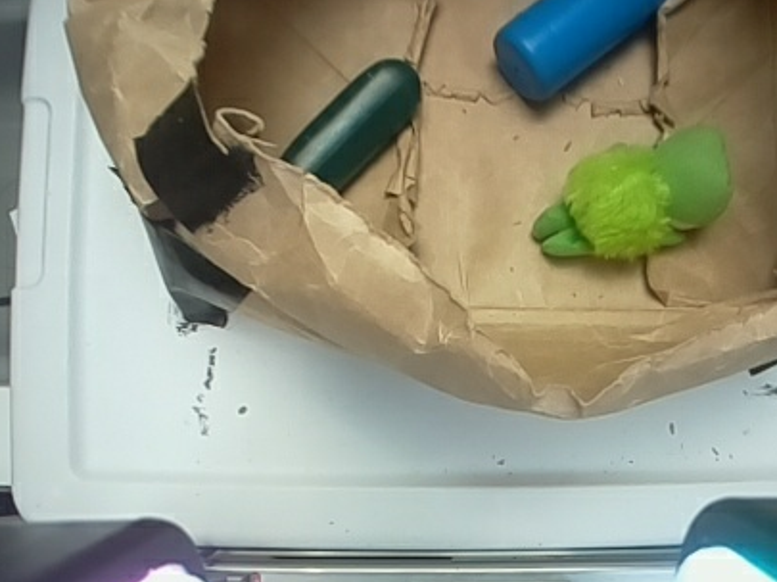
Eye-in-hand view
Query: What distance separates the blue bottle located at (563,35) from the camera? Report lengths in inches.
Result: 9.6 inches
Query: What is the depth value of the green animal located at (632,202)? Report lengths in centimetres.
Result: 23.2 centimetres
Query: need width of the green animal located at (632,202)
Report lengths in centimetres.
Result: 4.4 centimetres
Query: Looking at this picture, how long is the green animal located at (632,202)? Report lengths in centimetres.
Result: 7.4 centimetres
